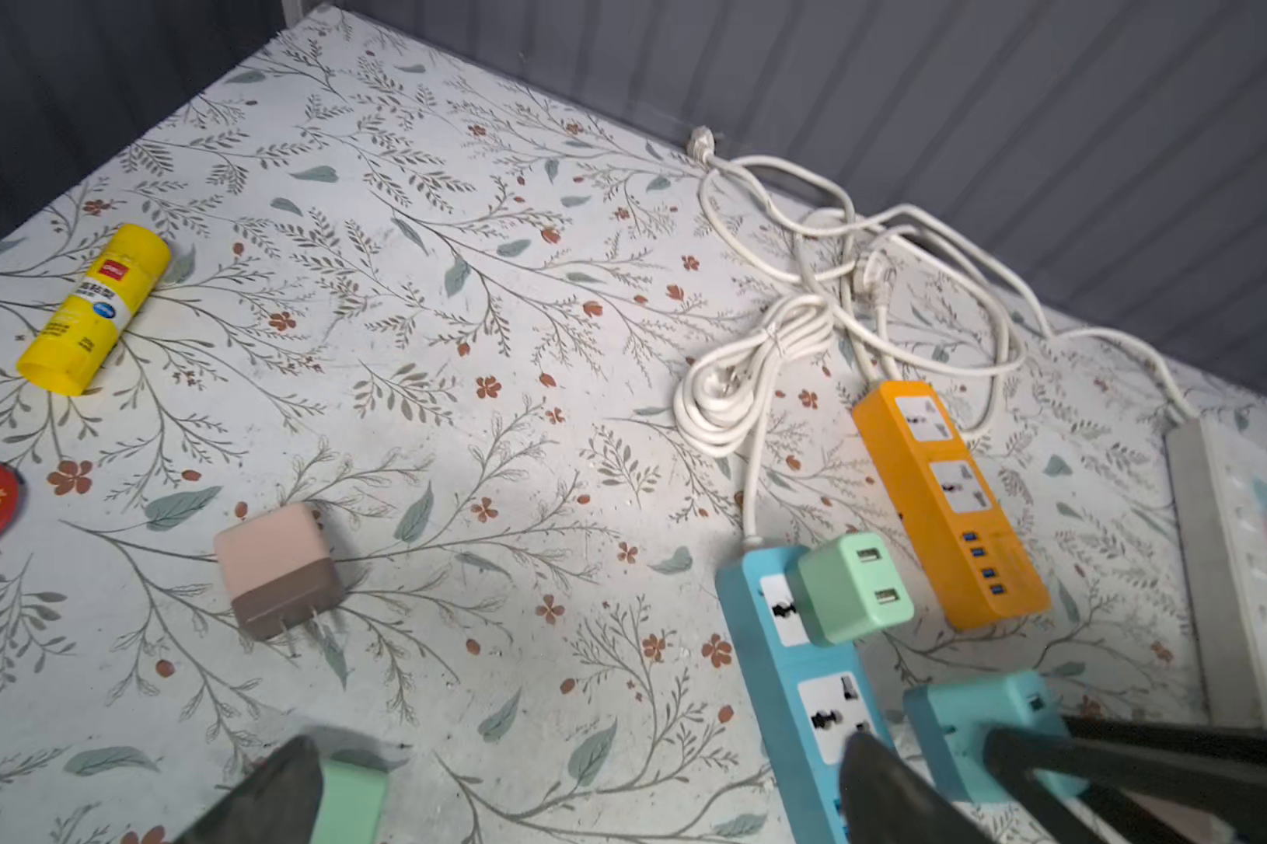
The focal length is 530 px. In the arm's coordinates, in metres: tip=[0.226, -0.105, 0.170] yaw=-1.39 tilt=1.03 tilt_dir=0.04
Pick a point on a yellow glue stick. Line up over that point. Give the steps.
Yellow glue stick: at (95, 309)
Spot straight below the gripper: (490, 793)
Gap right in the picture ≈ -0.220 m
Gap up in the picture ≈ 0.201 m
Picture right, in the arm's axes = (cos(yaw), sin(yaw)) = (cos(-1.39), sin(-1.39)) = (0.180, -0.984)
Picture up, in the arm's axes = (-sin(yaw), cos(yaw)) = (0.984, 0.180)
Move = gap right · picture right + gap up · picture up = -0.220 · (0.180, -0.984) + 0.201 · (0.984, 0.180) = (0.158, 0.253) m
New position = tip + move = (0.226, -0.105) + (0.158, 0.253) = (0.384, 0.148) m
Length of the move = √(0.158² + 0.253²) = 0.298 m
Lined up before moving (within 0.02 m)? 0.298 ≥ 0.02, so no
